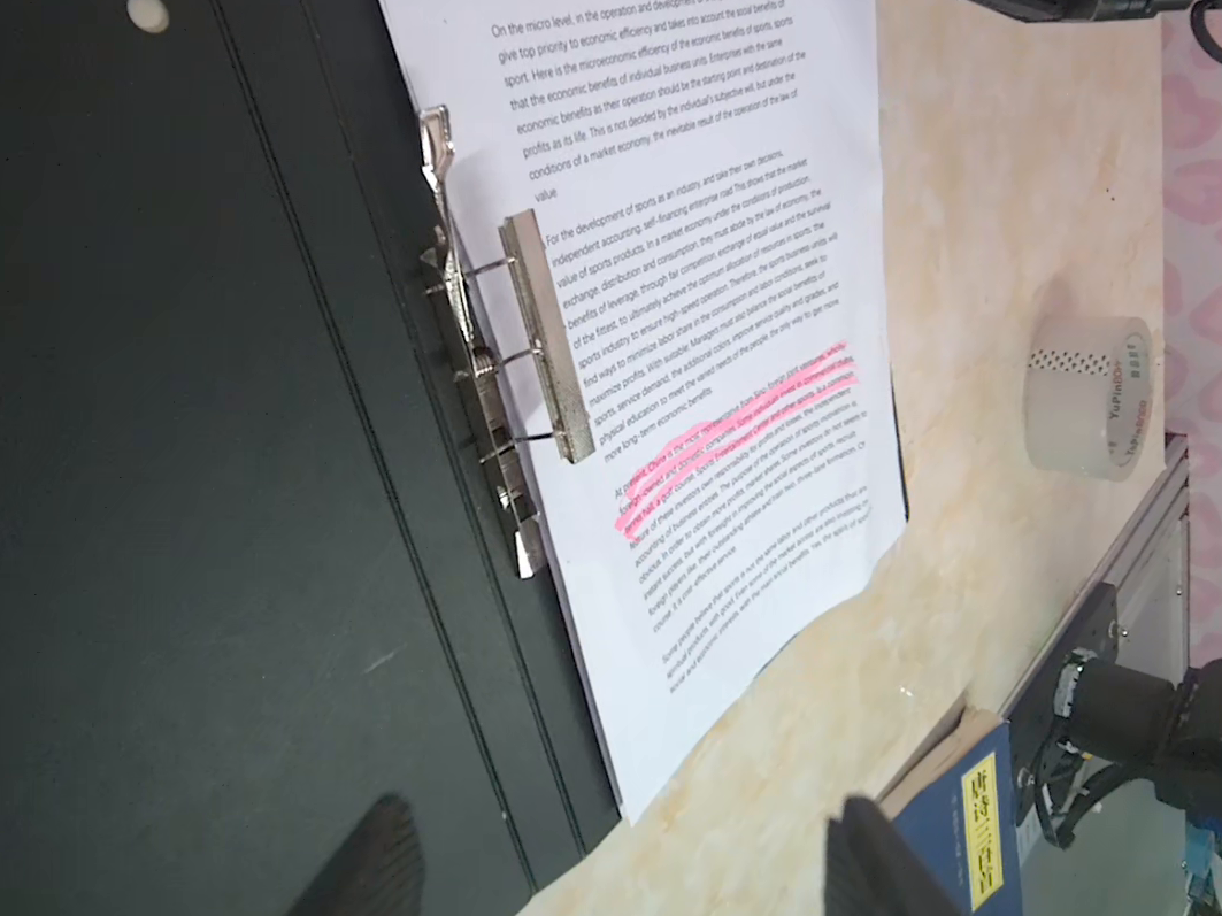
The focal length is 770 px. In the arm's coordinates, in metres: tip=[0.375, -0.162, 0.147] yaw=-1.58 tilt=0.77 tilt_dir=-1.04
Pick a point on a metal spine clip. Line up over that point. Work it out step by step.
Metal spine clip: at (476, 360)
Where the gripper would land: (267, 571)
Error right in the image ≈ 0.059 m
Error up in the image ≈ 0.049 m
Image right, in the arm's axes = (cos(yaw), sin(yaw)) = (cos(-1.58), sin(-1.58)) = (-0.009, -1.000)
Image up, in the arm's axes = (-sin(yaw), cos(yaw)) = (1.000, -0.009)
Move = error right × image right + error up × image up = 0.059 × (-0.009, -1.000) + 0.049 × (1.000, -0.009) = (0.048, -0.059) m
Target = tip + move = (0.375, -0.162) + (0.048, -0.059) = (0.423, -0.221) m
Distance to move = √(0.048² + (-0.059)²) = 0.076 m
Lined up before the move (within 0.02 m)? 0.076 ≥ 0.02, so no
